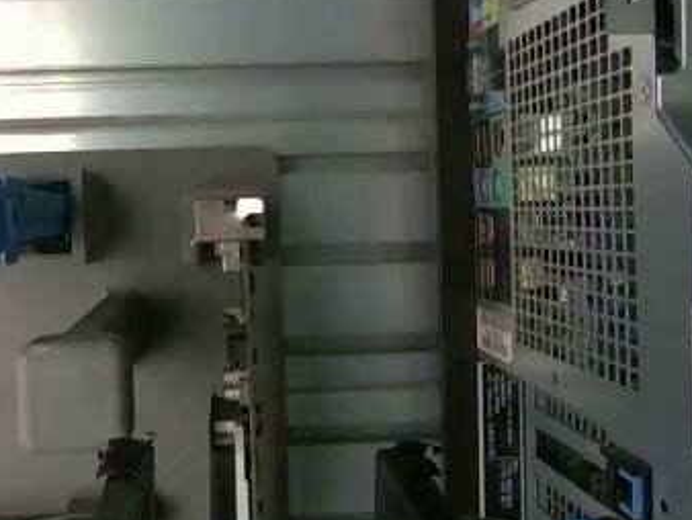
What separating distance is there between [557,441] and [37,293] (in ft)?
0.719

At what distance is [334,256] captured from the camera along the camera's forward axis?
0.359 meters

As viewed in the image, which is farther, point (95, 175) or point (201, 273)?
point (201, 273)

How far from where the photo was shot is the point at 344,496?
367 millimetres

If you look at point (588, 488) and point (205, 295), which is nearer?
point (588, 488)

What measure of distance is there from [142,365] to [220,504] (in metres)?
0.089

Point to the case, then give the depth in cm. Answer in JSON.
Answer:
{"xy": [592, 175], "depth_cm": 24.8}

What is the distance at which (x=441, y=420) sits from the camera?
1.166 ft

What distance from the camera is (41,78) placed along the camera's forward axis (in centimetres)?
33.3

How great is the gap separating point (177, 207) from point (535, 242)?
5.77 inches

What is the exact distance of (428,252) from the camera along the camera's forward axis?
364 mm

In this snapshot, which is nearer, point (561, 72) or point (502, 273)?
point (561, 72)

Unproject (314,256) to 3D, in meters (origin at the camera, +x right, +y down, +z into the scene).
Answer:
(-0.015, -0.002, 0.357)

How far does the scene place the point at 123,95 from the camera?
33.9 centimetres

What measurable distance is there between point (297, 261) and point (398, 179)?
5.7 centimetres

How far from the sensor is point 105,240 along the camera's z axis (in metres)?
0.337

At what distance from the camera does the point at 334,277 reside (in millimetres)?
359

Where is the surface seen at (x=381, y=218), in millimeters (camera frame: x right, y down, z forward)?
(15, -19, 360)
